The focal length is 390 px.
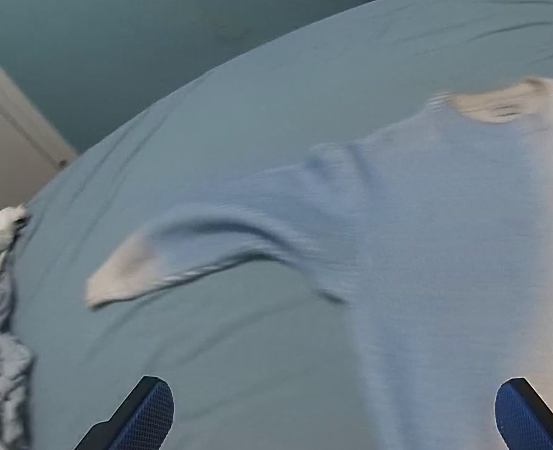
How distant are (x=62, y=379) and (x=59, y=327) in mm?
101

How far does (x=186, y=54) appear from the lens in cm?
170.7

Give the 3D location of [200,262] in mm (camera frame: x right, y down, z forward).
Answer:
(-105, 50, 525)

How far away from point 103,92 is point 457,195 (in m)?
1.831

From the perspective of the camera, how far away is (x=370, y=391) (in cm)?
34.9

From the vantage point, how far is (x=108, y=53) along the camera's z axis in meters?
1.596

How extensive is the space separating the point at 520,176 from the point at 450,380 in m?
0.272

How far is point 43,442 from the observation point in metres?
0.478

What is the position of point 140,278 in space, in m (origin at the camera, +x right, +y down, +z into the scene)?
(-0.207, 0.076, 0.555)

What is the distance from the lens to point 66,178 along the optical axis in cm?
87.8

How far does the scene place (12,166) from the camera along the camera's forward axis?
1.788 meters

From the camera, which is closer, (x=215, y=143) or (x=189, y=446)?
(x=189, y=446)

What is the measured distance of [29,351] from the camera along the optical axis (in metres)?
0.589

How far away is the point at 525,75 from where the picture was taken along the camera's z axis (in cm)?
50.4

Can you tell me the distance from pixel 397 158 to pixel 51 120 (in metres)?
1.925

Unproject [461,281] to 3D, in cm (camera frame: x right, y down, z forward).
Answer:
(19.5, 5.8, 37.2)

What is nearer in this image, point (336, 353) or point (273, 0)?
point (336, 353)

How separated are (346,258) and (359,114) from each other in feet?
0.854

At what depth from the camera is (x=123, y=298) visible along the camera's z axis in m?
0.559

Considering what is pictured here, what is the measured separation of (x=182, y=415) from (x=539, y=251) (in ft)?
1.518

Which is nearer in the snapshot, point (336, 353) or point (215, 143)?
point (336, 353)

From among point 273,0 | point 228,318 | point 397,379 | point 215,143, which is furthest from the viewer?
point 273,0

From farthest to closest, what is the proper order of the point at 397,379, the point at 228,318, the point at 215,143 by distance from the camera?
the point at 215,143 → the point at 228,318 → the point at 397,379
